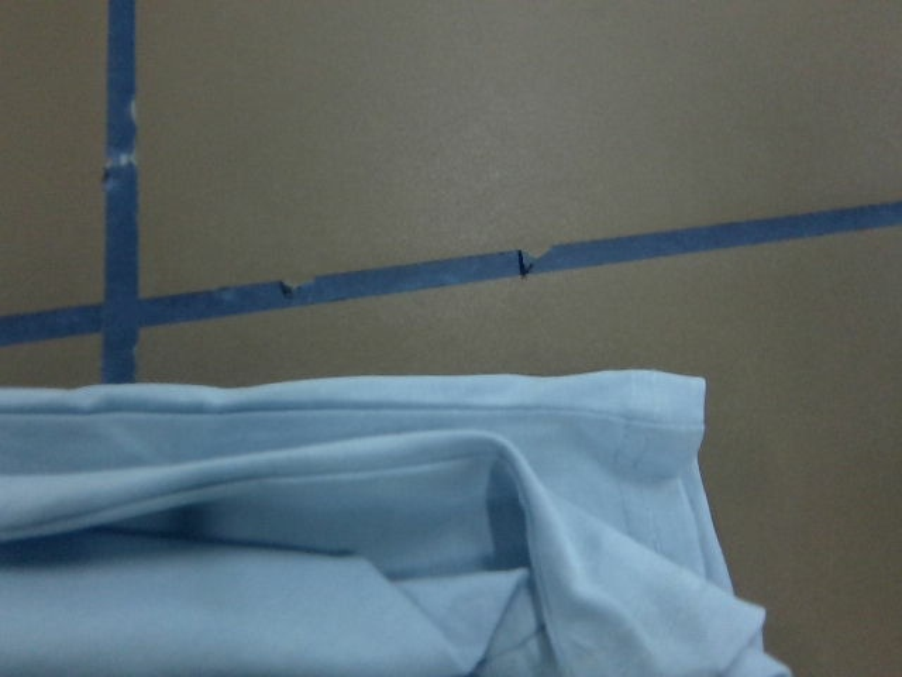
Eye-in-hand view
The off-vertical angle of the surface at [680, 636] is 86°.
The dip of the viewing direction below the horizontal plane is 62°.
